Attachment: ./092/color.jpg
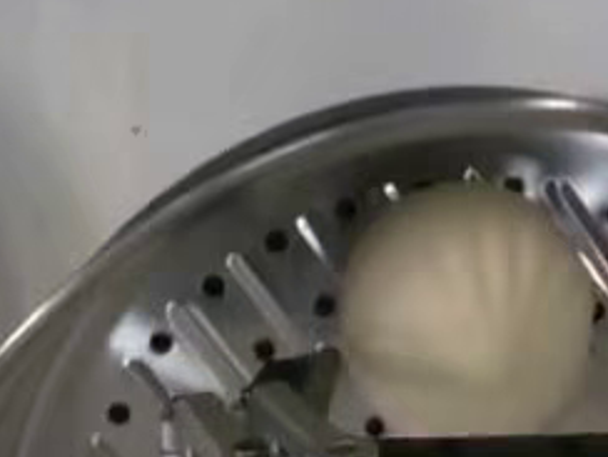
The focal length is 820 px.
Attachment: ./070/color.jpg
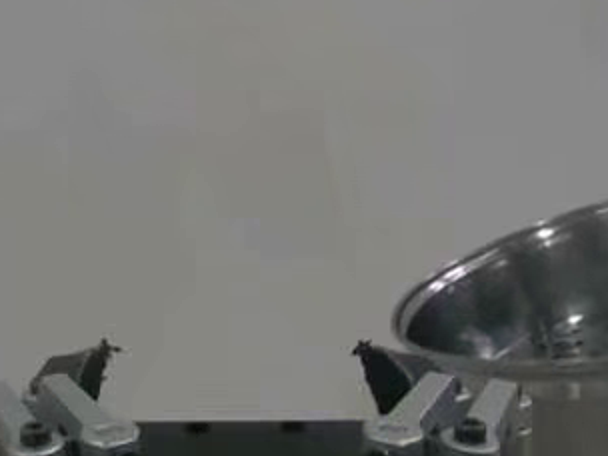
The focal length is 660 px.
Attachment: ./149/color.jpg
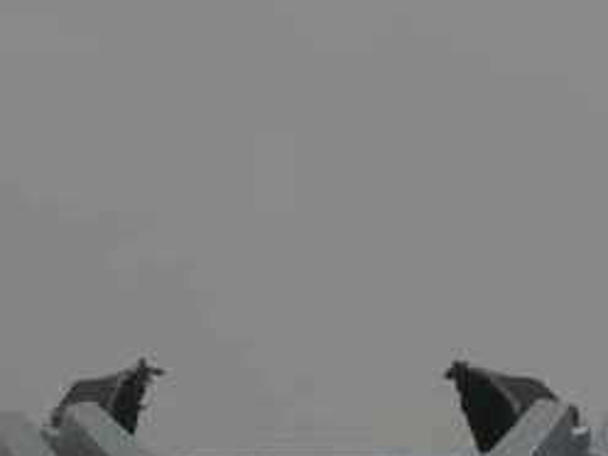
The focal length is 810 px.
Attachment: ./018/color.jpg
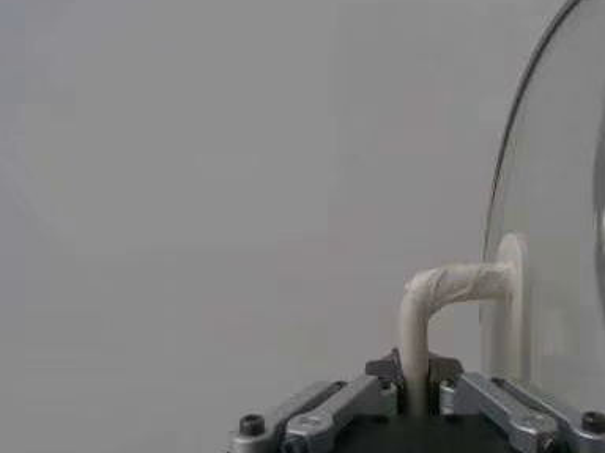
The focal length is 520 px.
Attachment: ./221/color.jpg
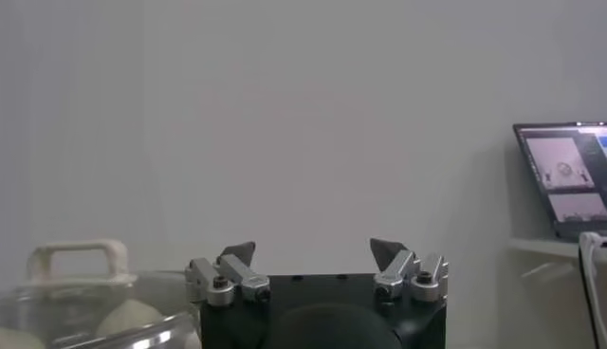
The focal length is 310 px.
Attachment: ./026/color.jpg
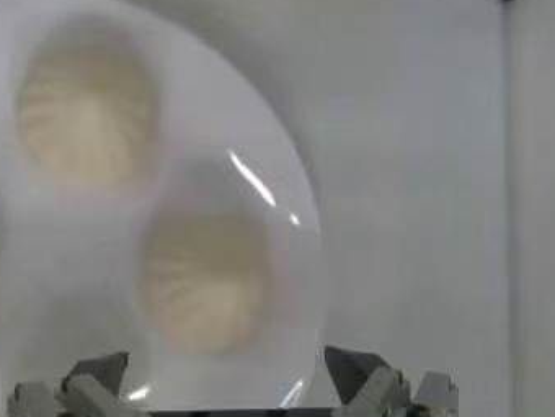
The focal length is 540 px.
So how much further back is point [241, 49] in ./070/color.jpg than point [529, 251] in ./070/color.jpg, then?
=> 4.9 inches
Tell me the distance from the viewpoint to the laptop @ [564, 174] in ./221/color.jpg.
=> 24.5 inches
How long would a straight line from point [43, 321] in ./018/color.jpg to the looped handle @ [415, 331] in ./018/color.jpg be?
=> 16.9 inches
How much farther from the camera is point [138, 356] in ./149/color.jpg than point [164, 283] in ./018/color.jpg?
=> 4.6 inches
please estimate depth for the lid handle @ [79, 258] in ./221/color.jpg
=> 24.8 inches
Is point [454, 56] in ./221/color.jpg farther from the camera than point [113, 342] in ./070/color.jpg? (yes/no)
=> Yes
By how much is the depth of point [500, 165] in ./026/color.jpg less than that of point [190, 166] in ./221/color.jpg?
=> 7.4 inches
